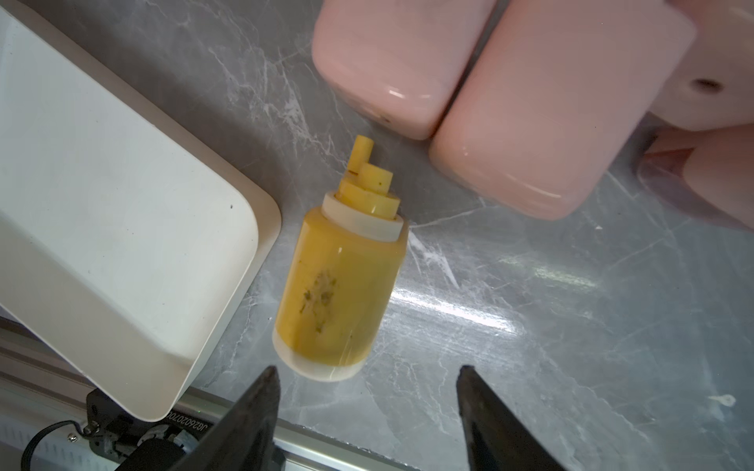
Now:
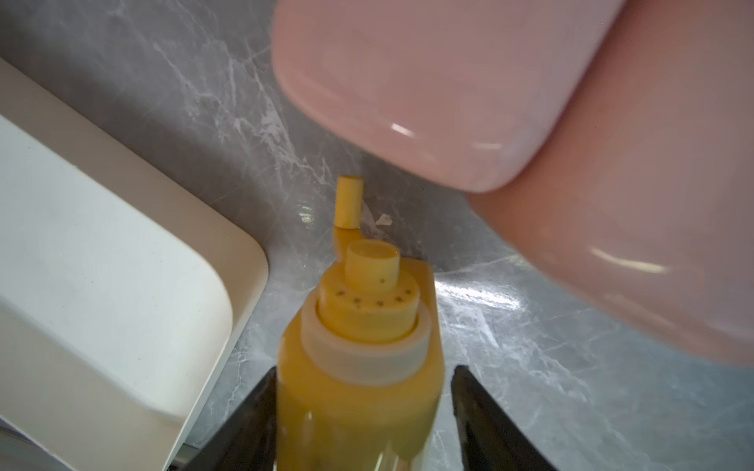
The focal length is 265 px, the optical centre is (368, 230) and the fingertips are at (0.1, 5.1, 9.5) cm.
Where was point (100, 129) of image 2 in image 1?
[158, 108]
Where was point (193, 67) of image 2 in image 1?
[237, 65]
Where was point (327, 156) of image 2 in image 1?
[332, 133]
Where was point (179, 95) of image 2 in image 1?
[224, 85]
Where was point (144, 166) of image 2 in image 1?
[192, 136]
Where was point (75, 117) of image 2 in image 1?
[142, 98]
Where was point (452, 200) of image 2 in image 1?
[423, 168]
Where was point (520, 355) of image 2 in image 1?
[475, 294]
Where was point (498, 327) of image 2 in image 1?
[458, 270]
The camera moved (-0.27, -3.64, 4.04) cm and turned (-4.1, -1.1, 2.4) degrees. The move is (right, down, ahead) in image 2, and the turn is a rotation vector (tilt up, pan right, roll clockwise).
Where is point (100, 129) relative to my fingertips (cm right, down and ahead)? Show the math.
Match in image 1: (158, 108)
Lens distortion: small
Corrected for the turn = (158, 108) rotated by (4.1, 1.1, -2.4) degrees = (154, 95)
Shift in x = 154 - 100 = 54 px
Pixels from centre = 154 - 368 = -214 px
Depth = (focal length · move right - pixels from centre · move ahead) / shift = (265 · (-0.27) - (-214) · 4.04) / 54 = (-71.55 - (-864.56)) / 54 = 793.01 / 54 = 14.7 cm
Right of the camera ≈ -15.0 cm
Down from the camera ≈ -5.2 cm
Offset = (right, down, depth) - fingertips = (-15.0, -5.2, 14.7) - (0.1, 5.1, 9.5) = (-15.1, -10.3, 5.2) cm
Would closing now pinch that exact spot? no
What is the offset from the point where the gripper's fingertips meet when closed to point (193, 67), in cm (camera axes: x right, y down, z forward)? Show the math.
Match in image 1: (237, 65)
Lens distortion: small
Corrected for the turn = (237, 65) rotated by (4.1, 1.1, -2.4) degrees = (230, 45)
Shift in x = 230 - 193 = 37 px
Pixels from centre = 230 - 368 = -138 px
Depth = (focal length · move right - pixels from centre · move ahead) / shift = (265 · (-0.27) - (-138) · 4.04) / 37 = (-71.55 - (-557.52)) / 37 = 485.97 / 37 = 13.1 cm
Right of the camera ≈ -8.7 cm
Down from the camera ≈ -7.5 cm
Offset = (right, down, depth) - fingertips = (-8.7, -7.5, 13.1) - (0.1, 5.1, 9.5) = (-8.8, -12.6, 3.6) cm
Would closing now pinch that exact spot? no
